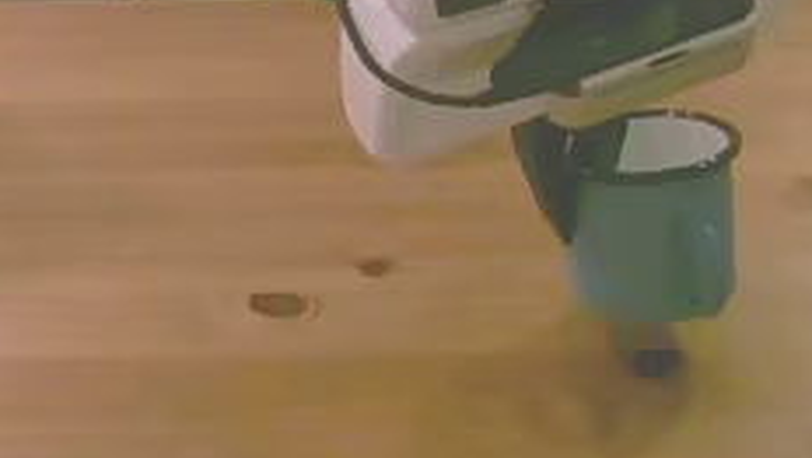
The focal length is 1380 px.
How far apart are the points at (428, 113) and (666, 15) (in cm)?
11.0
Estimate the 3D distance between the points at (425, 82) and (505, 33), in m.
0.038
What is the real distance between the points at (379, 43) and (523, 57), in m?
0.068
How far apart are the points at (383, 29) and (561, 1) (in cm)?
7.2
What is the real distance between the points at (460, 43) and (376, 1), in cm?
3.8
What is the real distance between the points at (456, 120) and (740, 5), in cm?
13.3
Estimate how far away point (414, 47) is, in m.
0.531
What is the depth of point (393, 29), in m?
0.533
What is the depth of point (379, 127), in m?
0.558
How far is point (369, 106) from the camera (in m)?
0.553
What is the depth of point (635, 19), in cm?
57.2
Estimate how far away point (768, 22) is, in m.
0.599
